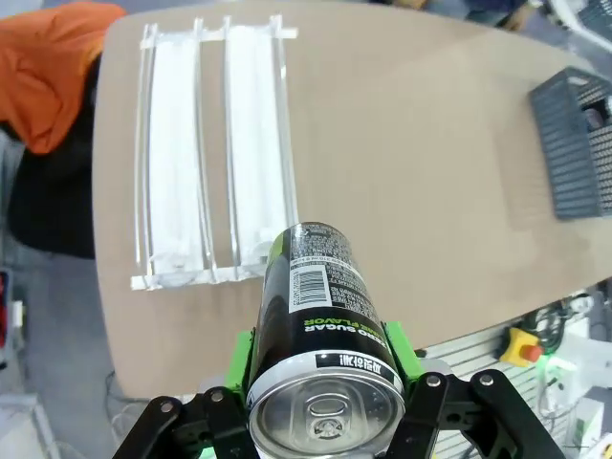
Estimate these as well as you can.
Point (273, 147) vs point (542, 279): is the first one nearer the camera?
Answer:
yes
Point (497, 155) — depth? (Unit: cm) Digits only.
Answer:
54.9
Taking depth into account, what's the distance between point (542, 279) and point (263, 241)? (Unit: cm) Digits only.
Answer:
52.8
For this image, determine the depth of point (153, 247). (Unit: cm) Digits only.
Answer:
43.4
